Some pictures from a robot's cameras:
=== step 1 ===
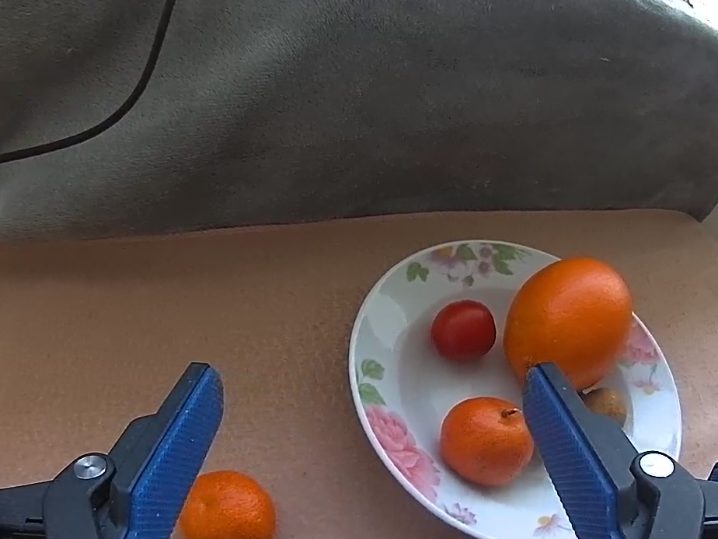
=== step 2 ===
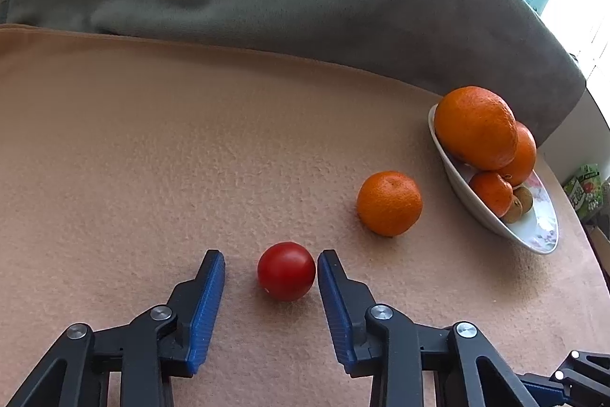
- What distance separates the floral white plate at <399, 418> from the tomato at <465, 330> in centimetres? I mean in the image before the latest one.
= 5.8
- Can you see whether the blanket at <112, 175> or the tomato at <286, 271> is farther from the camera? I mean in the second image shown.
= blanket
